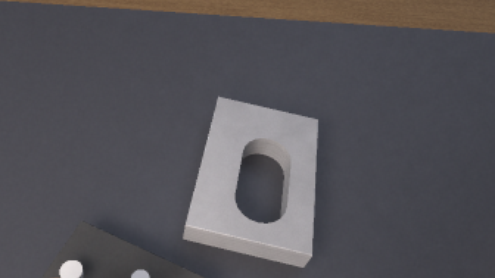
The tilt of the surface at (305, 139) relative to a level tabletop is 0 degrees.
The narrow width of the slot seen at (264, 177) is 1.4 in.
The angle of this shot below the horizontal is 50 degrees.
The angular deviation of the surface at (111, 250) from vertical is 90 degrees.
